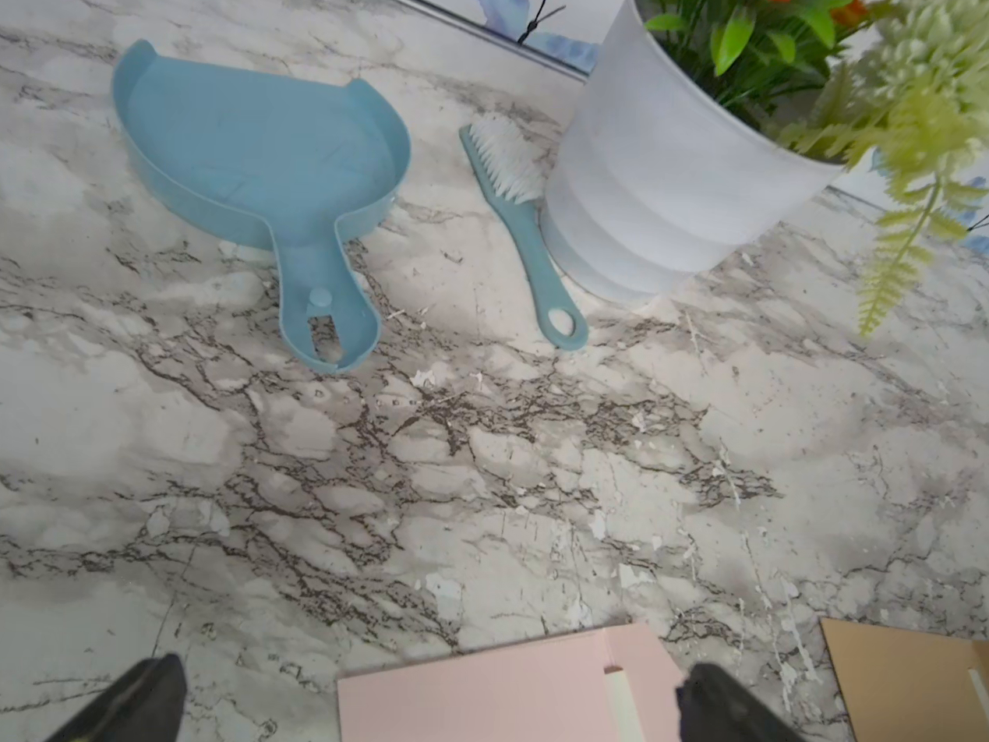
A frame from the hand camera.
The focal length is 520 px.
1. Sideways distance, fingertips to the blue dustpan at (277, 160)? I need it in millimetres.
That's 73 mm left.
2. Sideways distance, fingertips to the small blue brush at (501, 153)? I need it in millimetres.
That's 49 mm right.
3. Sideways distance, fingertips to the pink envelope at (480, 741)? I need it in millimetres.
That's 20 mm right.
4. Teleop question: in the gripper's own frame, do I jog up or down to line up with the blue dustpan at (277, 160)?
It's up in the gripper's frame.
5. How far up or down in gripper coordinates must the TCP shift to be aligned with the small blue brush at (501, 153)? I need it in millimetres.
Move the gripper 61 mm up.
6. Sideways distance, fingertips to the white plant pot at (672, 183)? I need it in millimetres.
That's 109 mm right.
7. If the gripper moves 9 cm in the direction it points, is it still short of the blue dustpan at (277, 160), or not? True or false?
true
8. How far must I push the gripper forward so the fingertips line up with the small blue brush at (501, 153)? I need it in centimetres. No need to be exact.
29 cm.
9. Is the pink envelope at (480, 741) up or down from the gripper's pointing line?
Go down.
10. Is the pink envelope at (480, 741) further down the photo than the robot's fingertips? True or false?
True.
